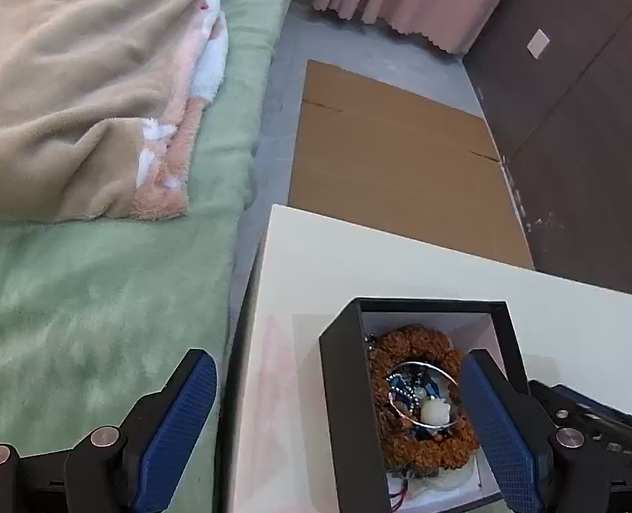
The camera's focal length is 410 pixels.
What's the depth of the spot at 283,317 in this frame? I'd estimate 243 millimetres.
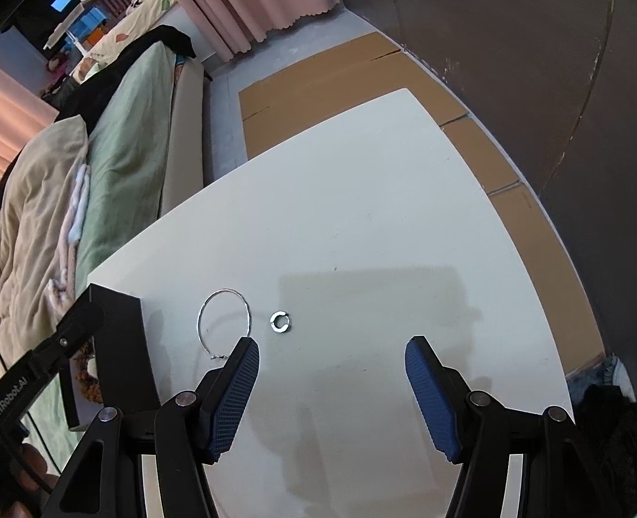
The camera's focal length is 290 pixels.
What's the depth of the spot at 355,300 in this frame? I'd estimate 161 millimetres.
